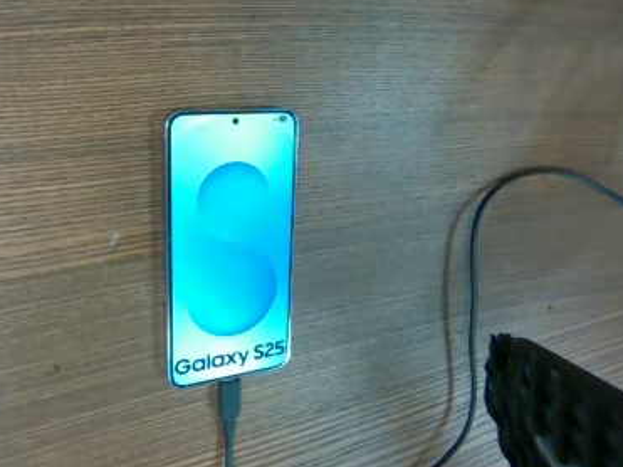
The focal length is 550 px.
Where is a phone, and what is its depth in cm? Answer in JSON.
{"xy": [232, 148], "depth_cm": 27.3}
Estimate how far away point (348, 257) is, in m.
0.33
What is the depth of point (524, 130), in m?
0.37
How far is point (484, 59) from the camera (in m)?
0.34
